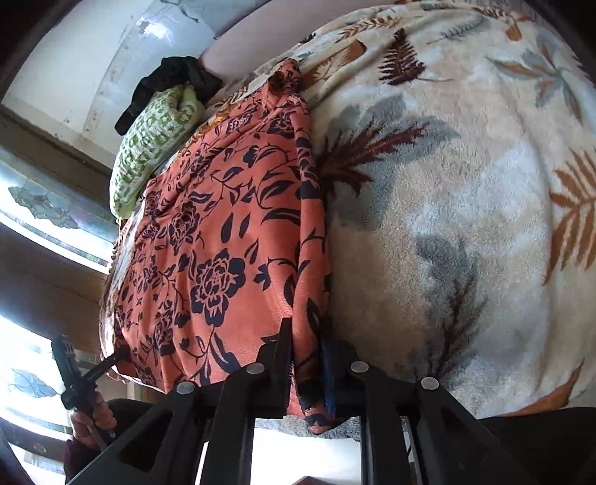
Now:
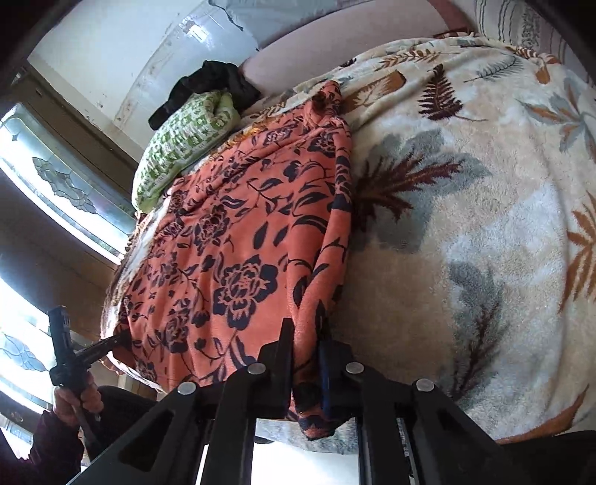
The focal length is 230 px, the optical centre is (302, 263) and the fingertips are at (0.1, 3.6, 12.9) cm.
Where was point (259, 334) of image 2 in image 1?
[233, 329]
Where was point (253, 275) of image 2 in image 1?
[223, 270]
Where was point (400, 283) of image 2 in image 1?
[364, 262]
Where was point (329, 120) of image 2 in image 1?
[286, 99]
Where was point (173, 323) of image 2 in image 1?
[159, 327]
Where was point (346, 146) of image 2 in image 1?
[304, 125]
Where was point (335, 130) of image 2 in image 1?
[293, 109]
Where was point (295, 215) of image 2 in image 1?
[263, 207]
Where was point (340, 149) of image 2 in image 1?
[299, 130]
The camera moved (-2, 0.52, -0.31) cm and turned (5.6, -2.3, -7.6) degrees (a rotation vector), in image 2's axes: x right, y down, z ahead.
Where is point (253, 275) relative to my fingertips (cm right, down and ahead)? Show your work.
In image 1: (223, 270)
Lens distortion: too large to triangulate
Depth ~ 19.6 cm
Right of the camera = (x - centre x) * depth / focal length = (253 - 302) * 19.6 / 230 = -4.2 cm
Down from the camera = (y - centre y) * depth / focal length = (275 - 263) * 19.6 / 230 = 1.0 cm
From the fingertips = (right, down, depth) - fingertips = (-4.2, 1.0, 19.6) - (0.1, 3.6, 12.9) = (-4.3, -2.6, 6.7) cm
Is that point where the fingertips would close? no
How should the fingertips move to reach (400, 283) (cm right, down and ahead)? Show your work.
In image 1: (364, 262)
Lens distortion: too large to triangulate
Depth ~ 13.0 cm
Right of the camera ~ 6.0 cm
Down from the camera ~ 1.2 cm
From the fingertips = (right, down, depth) - fingertips = (6.0, 1.2, 13.0) - (0.1, 3.6, 12.9) = (5.9, -2.4, 0.1) cm
Is that point where the fingertips would close? no
